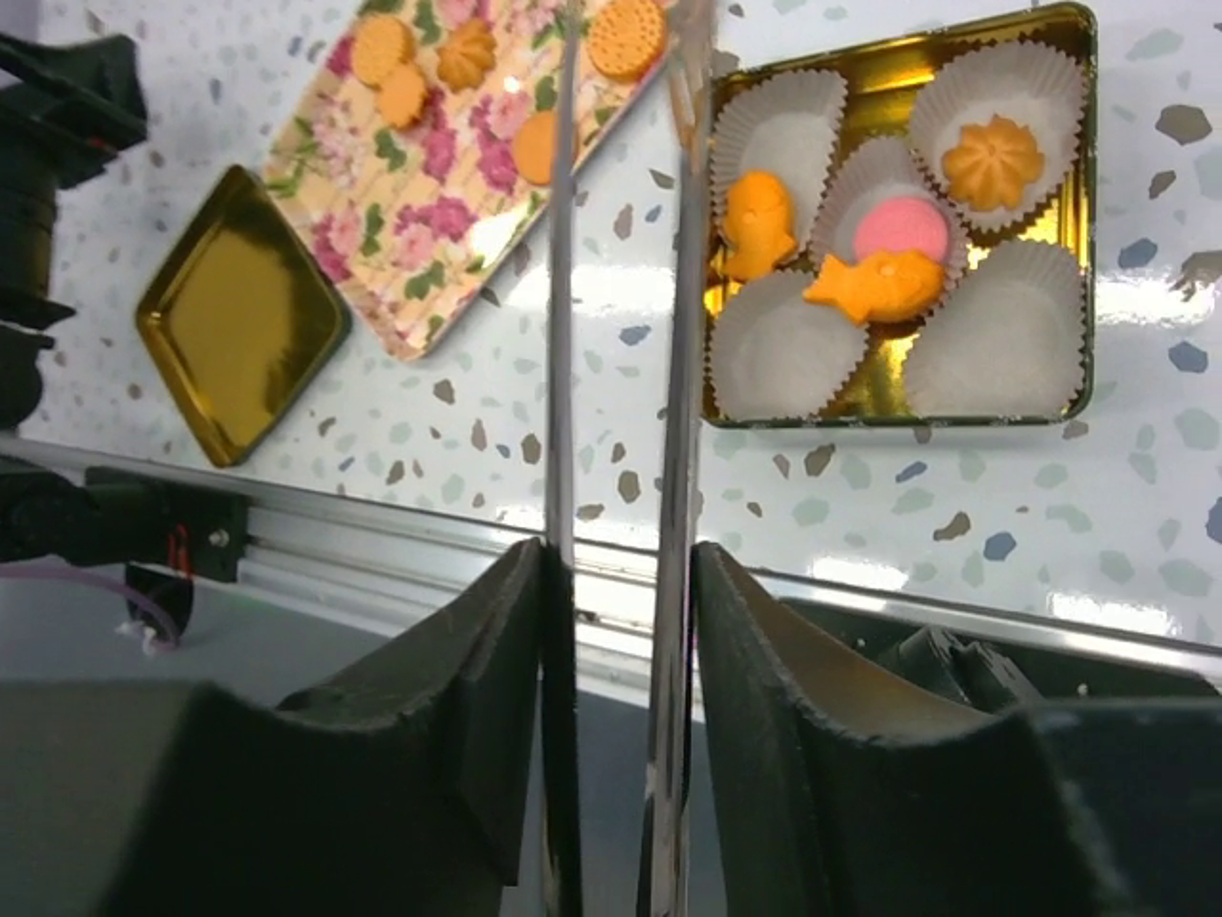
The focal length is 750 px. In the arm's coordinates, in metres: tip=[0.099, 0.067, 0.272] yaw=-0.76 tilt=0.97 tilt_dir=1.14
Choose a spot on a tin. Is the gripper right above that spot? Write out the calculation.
Tin: at (898, 405)
Where the gripper would land: (844, 512)
Error right in the picture ≈ 0.028 m
Error up in the picture ≈ 0.053 m
Picture right, in the arm's axes = (cos(yaw), sin(yaw)) = (cos(-0.76), sin(-0.76)) = (0.725, -0.689)
Picture up, in the arm's axes = (-sin(yaw), cos(yaw)) = (0.689, 0.725)
Move = error right * picture right + error up * picture up = 0.028 * (0.725, -0.689) + 0.053 * (0.689, 0.725) = (0.057, 0.019) m
Goal = tip + move = (0.099, 0.067) + (0.057, 0.019) = (0.156, 0.086) m
Distance to move = sqrt(0.057^2 + 0.019^2) = 0.060 m
Lined up (within 0.02 m)? 0.060 >= 0.02, so no
